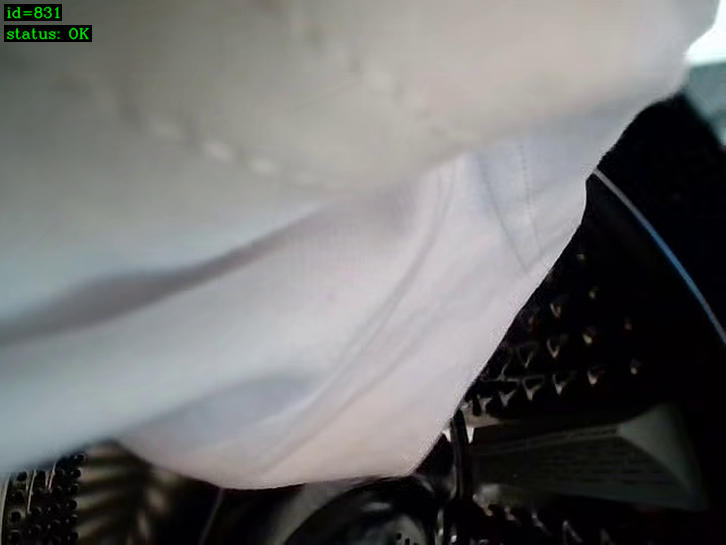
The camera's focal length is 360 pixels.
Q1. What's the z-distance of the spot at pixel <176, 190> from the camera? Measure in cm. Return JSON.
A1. {"value_cm": 7.8}

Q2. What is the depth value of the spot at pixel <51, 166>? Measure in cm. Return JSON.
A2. {"value_cm": 7.0}

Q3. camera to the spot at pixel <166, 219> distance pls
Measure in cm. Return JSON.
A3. {"value_cm": 7.8}

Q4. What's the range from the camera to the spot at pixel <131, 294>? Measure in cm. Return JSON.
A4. {"value_cm": 7.8}

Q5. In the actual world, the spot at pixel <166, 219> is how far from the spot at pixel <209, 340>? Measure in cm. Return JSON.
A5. {"value_cm": 2.9}

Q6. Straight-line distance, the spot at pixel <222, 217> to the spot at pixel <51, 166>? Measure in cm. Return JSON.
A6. {"value_cm": 3.3}

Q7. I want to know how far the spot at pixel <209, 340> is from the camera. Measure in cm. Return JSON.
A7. {"value_cm": 8.5}

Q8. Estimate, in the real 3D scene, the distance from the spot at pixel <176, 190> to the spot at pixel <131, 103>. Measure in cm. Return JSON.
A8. {"value_cm": 1.8}

